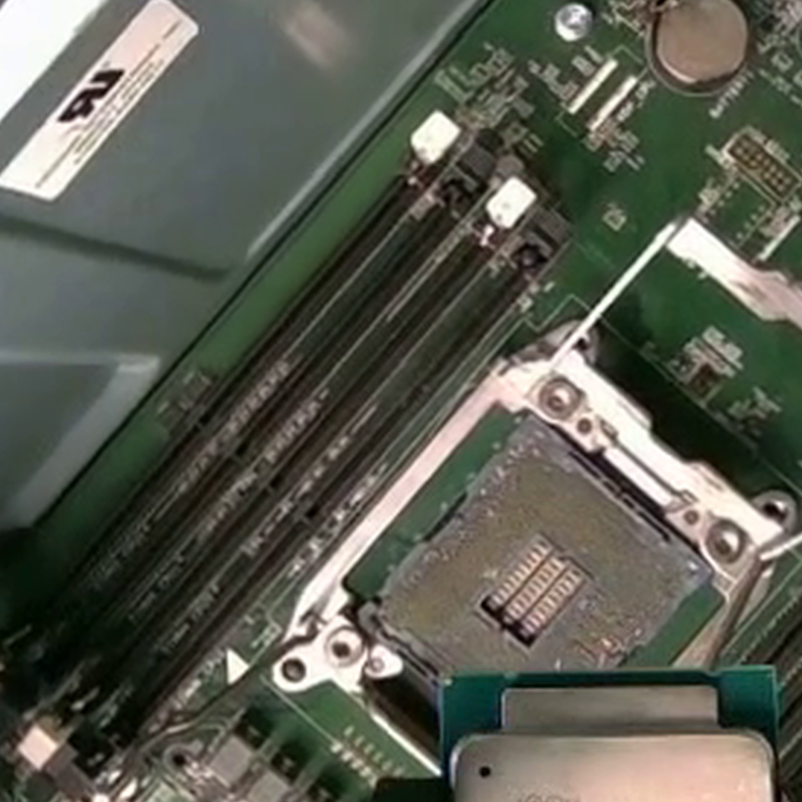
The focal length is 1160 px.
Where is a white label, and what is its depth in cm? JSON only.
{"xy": [115, 83], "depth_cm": 14.3}
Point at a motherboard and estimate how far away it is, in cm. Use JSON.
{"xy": [692, 342], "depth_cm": 25.0}
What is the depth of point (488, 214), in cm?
24.0
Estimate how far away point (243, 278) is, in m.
0.251
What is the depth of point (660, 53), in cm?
24.6
